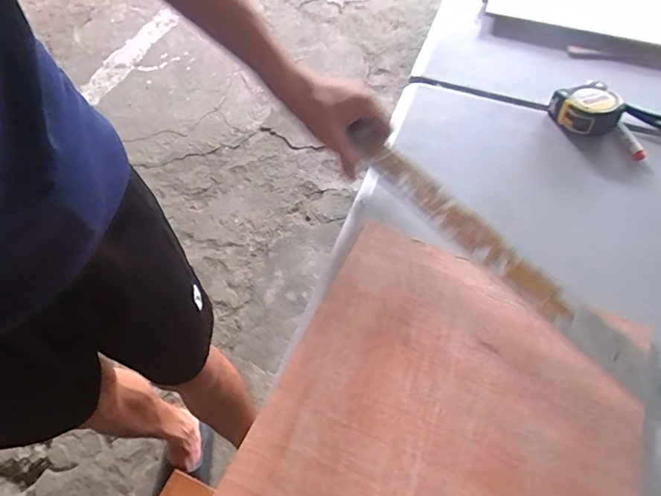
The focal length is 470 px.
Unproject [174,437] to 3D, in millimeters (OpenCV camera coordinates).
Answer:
(-312, 379, 943)

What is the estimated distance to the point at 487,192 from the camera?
589 millimetres

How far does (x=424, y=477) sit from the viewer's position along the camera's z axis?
350 mm

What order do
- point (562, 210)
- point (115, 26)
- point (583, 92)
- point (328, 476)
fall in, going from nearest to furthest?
point (328, 476) < point (562, 210) < point (583, 92) < point (115, 26)

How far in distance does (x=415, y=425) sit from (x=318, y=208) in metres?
1.188

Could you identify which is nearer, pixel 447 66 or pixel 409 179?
pixel 409 179

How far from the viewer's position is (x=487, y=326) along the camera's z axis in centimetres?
42.3

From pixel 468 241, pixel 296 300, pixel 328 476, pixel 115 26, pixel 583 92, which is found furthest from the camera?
pixel 115 26

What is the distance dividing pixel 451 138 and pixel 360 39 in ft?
5.422

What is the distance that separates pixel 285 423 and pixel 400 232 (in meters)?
0.218

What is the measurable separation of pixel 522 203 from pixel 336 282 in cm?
26.9

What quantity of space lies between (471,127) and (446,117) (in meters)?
0.036

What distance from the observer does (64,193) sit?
1.219 feet

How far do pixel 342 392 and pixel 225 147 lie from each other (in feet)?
4.634

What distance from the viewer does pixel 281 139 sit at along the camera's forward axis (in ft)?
5.470

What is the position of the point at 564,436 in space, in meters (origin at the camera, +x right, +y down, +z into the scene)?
(0.184, 0.148, 0.370)

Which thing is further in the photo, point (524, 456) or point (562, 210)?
point (562, 210)

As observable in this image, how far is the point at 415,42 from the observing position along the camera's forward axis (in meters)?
2.075

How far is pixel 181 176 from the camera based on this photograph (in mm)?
1569

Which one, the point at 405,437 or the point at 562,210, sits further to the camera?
the point at 562,210

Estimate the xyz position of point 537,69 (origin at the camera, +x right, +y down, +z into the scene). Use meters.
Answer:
(0.282, -0.243, 0.644)

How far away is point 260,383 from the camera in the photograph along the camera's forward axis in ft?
3.797

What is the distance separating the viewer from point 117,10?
7.125 ft
